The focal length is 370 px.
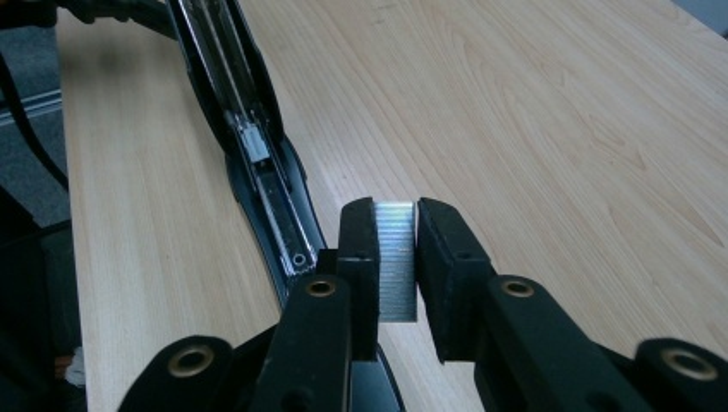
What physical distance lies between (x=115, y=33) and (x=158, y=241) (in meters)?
0.246

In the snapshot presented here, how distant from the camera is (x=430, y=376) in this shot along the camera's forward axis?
217mm

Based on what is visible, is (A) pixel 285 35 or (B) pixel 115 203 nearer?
(B) pixel 115 203

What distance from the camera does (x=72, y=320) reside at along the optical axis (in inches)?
11.75

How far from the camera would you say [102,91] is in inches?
12.87

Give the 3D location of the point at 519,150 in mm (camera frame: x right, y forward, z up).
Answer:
(125, 298, 44)

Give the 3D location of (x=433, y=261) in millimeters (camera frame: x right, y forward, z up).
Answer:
(16, 85, -13)

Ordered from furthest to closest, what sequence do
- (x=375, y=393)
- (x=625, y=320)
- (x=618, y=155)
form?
1. (x=618, y=155)
2. (x=625, y=320)
3. (x=375, y=393)

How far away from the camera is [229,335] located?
22.8 centimetres

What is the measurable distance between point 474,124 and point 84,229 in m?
0.305

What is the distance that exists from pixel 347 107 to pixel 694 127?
11.45 inches

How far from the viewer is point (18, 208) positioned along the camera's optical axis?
430 millimetres

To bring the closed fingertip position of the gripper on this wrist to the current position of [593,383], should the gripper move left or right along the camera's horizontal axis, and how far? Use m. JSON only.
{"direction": "right", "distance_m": 0.021}

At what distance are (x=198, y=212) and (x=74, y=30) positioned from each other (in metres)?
0.265

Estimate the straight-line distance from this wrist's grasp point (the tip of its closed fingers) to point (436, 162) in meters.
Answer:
0.191

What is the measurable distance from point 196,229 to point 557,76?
333mm

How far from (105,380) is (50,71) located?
1422 millimetres

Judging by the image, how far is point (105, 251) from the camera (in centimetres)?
25.4

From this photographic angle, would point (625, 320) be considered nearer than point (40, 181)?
Yes

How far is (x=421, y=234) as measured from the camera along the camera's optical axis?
9.6 cm

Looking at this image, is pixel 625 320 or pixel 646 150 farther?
pixel 646 150

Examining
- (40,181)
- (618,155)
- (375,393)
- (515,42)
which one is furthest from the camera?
(40,181)

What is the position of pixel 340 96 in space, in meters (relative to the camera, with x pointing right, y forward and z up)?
(-0.020, 0.326, 0.095)

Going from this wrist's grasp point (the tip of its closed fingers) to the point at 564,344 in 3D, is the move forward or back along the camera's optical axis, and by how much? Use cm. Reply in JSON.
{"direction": "back", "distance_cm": 5.7}

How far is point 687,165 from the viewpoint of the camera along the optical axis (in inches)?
11.45

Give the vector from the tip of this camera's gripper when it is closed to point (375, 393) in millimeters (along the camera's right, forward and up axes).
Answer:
(-3, 87, -95)

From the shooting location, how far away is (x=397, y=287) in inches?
3.87
